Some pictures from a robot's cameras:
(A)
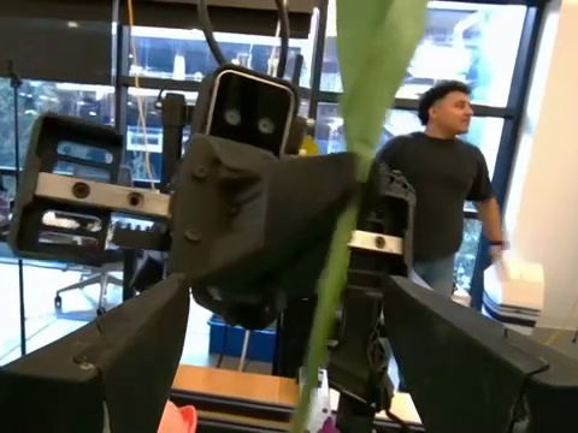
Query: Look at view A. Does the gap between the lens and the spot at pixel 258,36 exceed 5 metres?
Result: nope
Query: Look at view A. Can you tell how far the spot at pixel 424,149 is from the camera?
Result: It's 1.79 metres away.
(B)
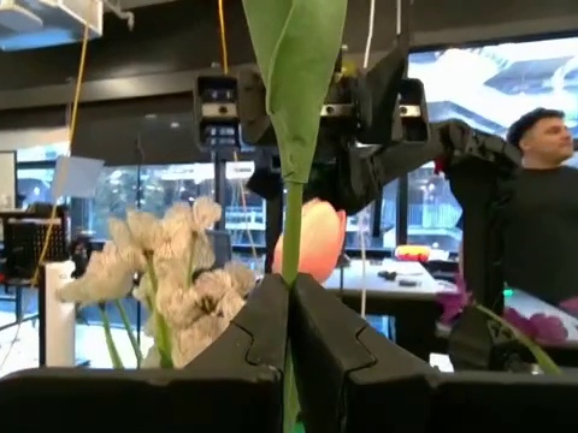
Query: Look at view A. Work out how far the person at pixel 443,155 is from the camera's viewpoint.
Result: Around 1.80 metres.
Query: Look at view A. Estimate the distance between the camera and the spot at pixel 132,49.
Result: Roughly 2.84 metres.
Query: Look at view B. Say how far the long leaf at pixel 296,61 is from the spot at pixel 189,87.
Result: 3.50 metres or so.
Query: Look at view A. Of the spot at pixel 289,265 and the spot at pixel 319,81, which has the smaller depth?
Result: The spot at pixel 289,265 is closest.
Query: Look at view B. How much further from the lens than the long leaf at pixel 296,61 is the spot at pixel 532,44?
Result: Just about 2.97 metres.
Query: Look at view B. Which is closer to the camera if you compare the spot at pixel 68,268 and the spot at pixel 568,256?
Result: The spot at pixel 568,256 is the nearer one.
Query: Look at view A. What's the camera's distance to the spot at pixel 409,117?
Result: The camera is 3.16 metres from the spot at pixel 409,117.
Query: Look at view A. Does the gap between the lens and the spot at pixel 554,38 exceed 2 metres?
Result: yep
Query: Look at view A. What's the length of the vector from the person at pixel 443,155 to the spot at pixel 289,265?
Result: ~1.85 metres
